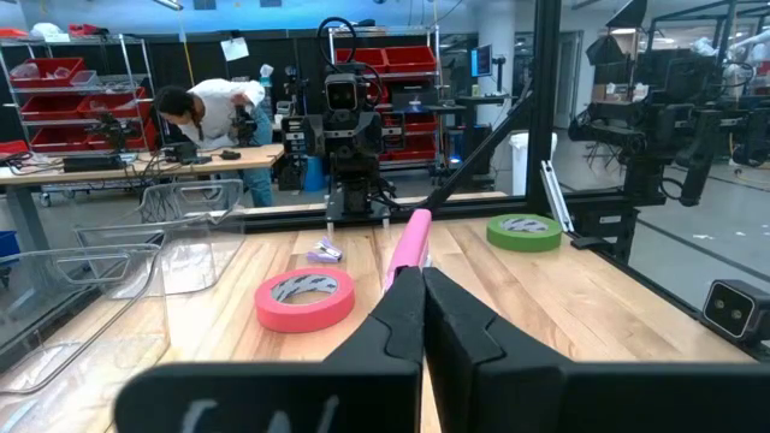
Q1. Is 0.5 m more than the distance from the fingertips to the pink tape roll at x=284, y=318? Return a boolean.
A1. True

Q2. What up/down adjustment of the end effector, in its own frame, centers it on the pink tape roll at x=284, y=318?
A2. Down by 0.194 m

